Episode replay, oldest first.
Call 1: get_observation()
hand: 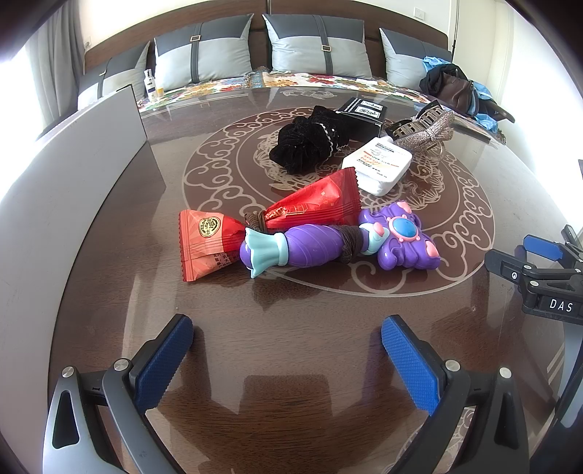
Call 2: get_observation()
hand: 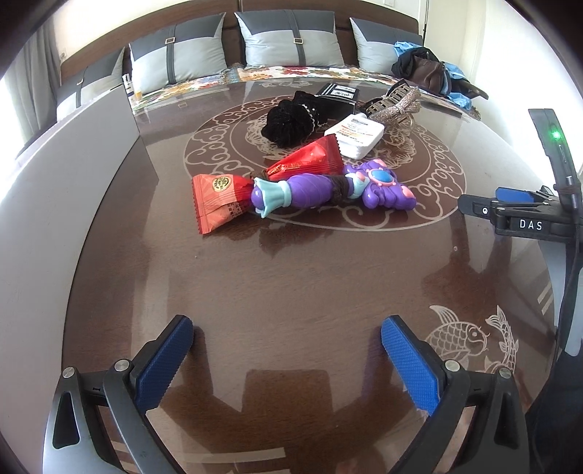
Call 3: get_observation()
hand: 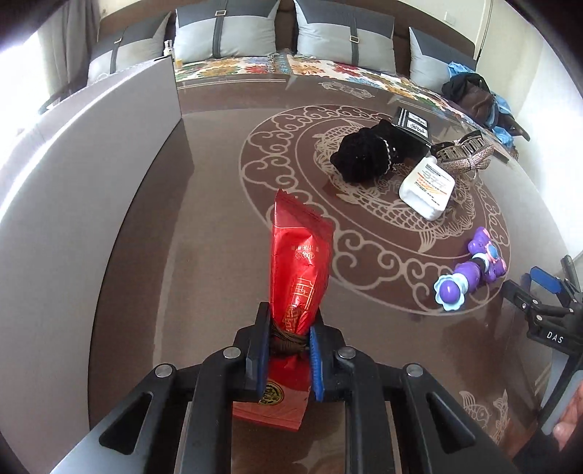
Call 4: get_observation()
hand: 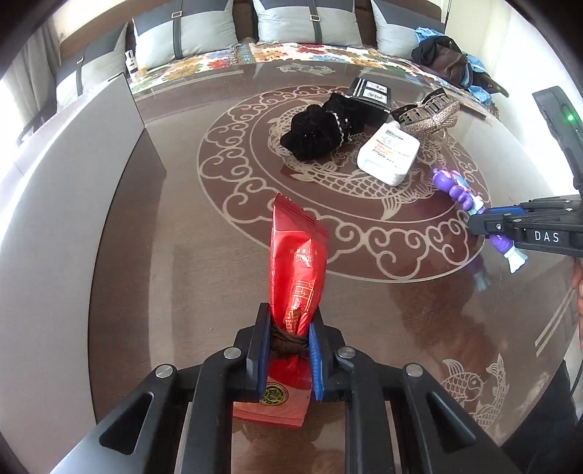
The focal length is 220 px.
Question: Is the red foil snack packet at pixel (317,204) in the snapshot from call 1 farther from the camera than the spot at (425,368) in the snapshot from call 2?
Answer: Yep

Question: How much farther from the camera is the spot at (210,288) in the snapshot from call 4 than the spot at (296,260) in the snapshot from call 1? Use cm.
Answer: 3.1 cm

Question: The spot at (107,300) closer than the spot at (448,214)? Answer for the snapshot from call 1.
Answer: Yep

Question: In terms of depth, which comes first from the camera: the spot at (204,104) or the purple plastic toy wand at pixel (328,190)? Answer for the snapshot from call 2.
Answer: The purple plastic toy wand at pixel (328,190)

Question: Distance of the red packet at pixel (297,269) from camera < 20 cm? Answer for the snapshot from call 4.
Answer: Yep

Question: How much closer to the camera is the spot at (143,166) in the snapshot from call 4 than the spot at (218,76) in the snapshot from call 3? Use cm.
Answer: 17.1 cm

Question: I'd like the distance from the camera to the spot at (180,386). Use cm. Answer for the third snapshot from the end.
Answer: 9.4 cm

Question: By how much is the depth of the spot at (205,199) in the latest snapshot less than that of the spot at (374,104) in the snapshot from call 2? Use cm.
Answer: 7.0 cm

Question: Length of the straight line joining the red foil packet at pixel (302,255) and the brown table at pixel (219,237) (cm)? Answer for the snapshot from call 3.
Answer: 8.3 cm

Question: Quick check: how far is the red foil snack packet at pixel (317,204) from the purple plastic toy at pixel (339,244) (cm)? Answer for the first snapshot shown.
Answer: 3.0 cm

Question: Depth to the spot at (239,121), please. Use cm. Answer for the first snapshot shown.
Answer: 28.0 cm

